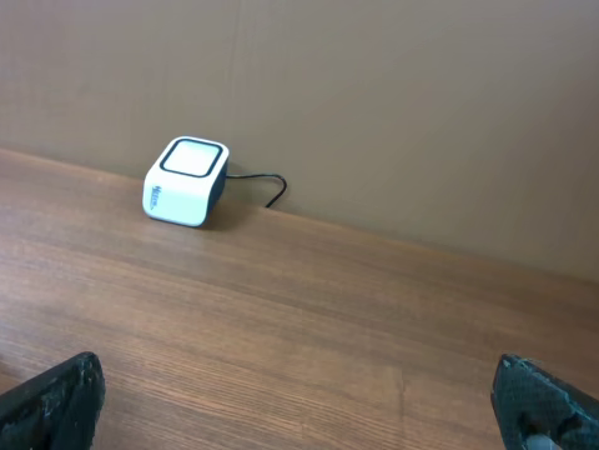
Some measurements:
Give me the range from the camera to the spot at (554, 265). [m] I'd estimate 0.636 meters.
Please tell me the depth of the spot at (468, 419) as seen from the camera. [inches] It's 13.2 inches away.
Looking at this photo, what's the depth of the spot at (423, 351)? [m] Maybe 0.403 meters.
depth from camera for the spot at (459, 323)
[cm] It's roughly 45.9 centimeters from the lens.
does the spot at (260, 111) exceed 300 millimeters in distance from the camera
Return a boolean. true
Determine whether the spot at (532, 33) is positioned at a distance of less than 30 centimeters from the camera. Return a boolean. false
